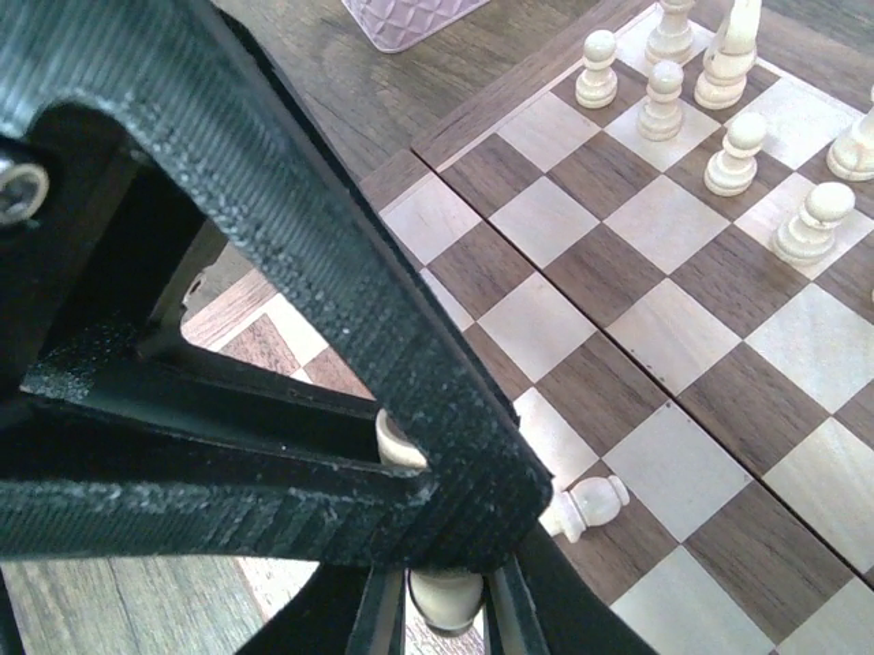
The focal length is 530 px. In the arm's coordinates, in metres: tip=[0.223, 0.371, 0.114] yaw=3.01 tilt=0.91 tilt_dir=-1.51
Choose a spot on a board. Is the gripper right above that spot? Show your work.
Board: at (665, 358)
Where the gripper would land: (443, 519)
Offset right in the picture: about 0.055 m
Offset up in the picture: about 0.055 m
Picture right, in the arm's axes = (cos(yaw), sin(yaw)) = (cos(3.01), sin(3.01)) = (-0.991, 0.131)
Picture up, in the arm's axes = (-sin(yaw), cos(yaw)) = (-0.131, -0.991)
Move = offset right * picture right + offset up * picture up = 0.055 * (-0.991, 0.131) + 0.055 * (-0.131, -0.991) = (-0.062, -0.047) m
New position = tip + move = (0.223, 0.371) + (-0.062, -0.047) = (0.161, 0.324) m
Length of the move = sqrt((-0.062)^2 + (-0.047)^2) = 0.078 m
Lined up (within 0.02 m)? 0.078 >= 0.02, so no
